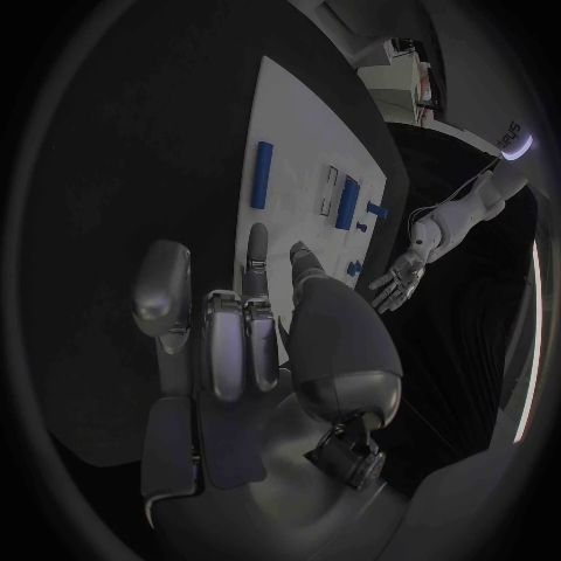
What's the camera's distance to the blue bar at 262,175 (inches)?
approx. 5.1 inches
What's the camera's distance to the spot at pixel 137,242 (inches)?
approx. 3.9 inches
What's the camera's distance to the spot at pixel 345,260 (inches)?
approx. 12.7 inches
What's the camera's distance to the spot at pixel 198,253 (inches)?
approx. 5.4 inches
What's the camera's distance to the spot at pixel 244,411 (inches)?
approx. 2.5 inches
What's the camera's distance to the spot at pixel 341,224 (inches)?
approx. 8.8 inches
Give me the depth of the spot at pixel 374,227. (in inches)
approx. 15.0 inches
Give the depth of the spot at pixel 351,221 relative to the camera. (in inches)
approx. 8.9 inches
